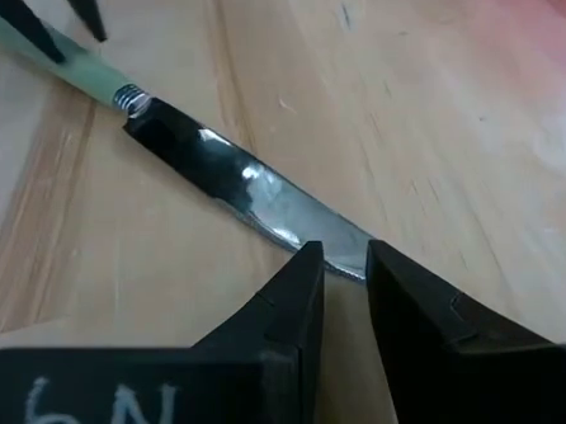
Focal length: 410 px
Input: If you traced a finger across the picture starting from its left side, would it hit the knife located at (248, 175) after the green handle located at (84, 70)?
Output: yes
Input: Would a gripper moving from the green handle located at (84, 70) to the knife located at (248, 175) need to go leftward in the frame?
Output: no
Input: Viewed upside down, would the knife located at (248, 175) look lower in the photo than the green handle located at (84, 70)?
Output: no
